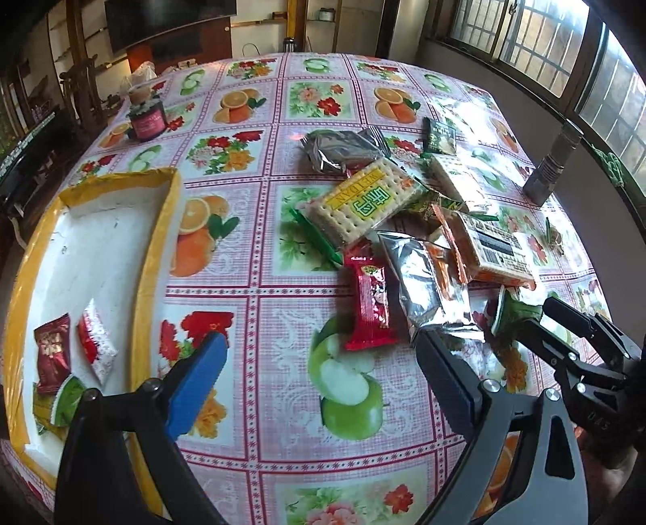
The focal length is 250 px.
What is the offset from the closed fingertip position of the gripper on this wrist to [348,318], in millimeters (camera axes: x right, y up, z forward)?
(19, -1, 38)

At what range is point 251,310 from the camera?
166mm

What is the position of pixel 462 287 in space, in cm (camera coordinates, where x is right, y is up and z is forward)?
(10.5, -1.5, 16.1)

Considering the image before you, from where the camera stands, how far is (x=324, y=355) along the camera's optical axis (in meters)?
0.154

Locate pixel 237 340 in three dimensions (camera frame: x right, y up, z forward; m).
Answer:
(-0.055, -0.049, 0.154)

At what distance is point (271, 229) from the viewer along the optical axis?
20.2 centimetres

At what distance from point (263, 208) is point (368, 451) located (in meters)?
0.207

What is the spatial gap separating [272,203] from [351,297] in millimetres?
109

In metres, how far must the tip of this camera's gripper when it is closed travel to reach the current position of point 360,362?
0.044

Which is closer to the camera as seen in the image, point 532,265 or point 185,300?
point 185,300

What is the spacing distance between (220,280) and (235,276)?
0.49 inches

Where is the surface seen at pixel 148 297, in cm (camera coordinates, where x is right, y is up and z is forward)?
(-11.2, -2.0, 13.3)

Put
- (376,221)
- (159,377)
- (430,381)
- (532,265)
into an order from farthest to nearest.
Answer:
(532,265) → (376,221) → (159,377) → (430,381)

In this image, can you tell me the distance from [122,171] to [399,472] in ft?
1.428

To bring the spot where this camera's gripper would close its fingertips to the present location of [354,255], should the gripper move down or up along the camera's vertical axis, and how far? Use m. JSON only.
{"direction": "up", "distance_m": 0.043}

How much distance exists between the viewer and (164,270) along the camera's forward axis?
16.3 centimetres

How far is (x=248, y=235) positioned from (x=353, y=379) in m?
0.136

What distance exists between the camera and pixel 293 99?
31.2 cm

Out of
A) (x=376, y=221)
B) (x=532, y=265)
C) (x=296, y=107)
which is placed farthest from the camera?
(x=296, y=107)

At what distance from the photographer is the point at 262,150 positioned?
0.257 metres

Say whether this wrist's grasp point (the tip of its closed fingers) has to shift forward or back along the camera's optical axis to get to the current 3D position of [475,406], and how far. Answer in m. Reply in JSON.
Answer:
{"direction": "back", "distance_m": 0.073}

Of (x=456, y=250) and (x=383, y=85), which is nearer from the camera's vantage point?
(x=456, y=250)

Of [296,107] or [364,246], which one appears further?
[296,107]

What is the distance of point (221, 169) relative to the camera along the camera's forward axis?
0.240 metres

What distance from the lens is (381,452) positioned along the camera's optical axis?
121mm

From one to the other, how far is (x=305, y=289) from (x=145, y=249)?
0.148 meters

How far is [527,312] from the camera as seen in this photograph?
14.6 centimetres
